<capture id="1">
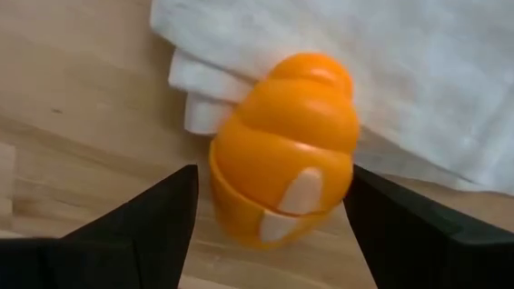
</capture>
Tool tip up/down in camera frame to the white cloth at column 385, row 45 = up
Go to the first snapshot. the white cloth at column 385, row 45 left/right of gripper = right
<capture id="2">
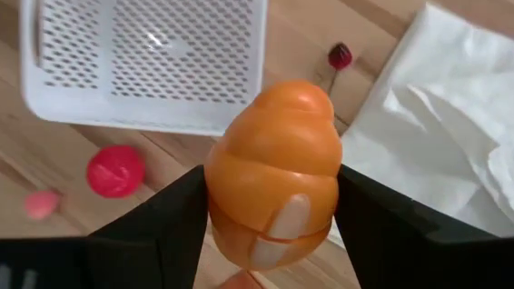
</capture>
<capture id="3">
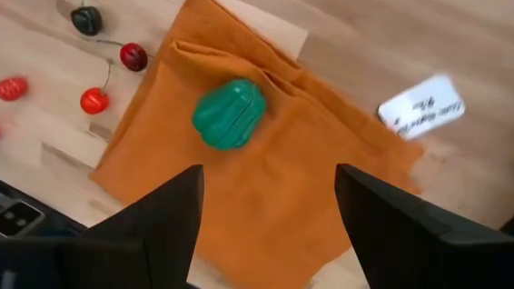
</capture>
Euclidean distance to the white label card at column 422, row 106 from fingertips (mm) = 163
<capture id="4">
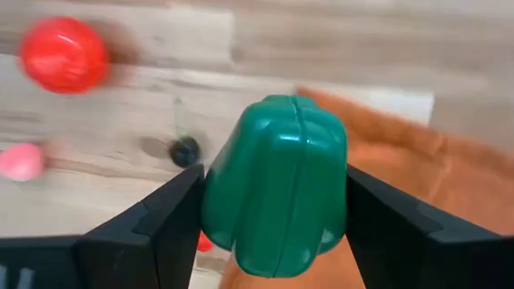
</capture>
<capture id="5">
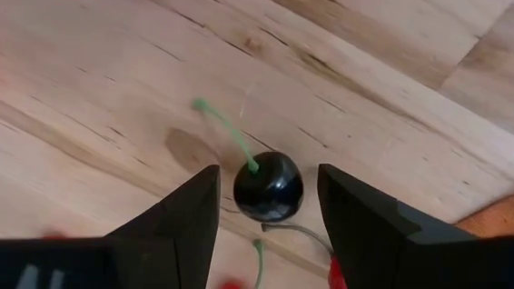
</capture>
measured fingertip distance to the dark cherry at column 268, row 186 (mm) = 7
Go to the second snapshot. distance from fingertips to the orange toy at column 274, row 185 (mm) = 29
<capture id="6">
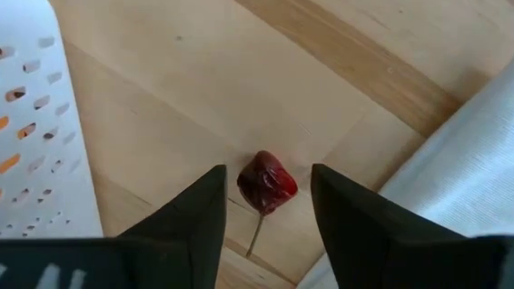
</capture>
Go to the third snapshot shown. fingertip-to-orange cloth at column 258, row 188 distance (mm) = 167
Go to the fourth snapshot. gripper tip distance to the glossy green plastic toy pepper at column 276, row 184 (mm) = 29
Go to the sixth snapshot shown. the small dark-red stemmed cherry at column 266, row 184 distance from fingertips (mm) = 9
